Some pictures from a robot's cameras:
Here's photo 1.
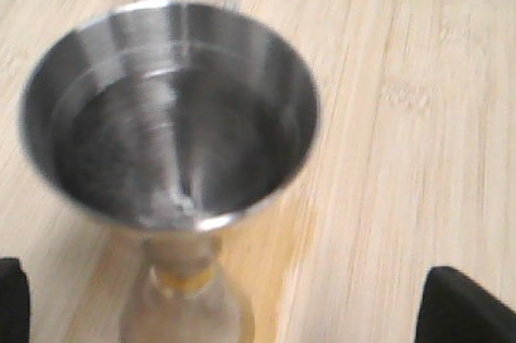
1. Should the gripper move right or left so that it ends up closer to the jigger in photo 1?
Left
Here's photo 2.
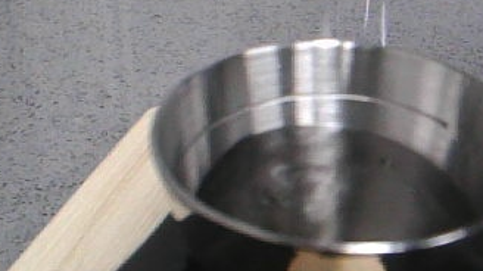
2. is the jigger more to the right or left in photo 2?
Right
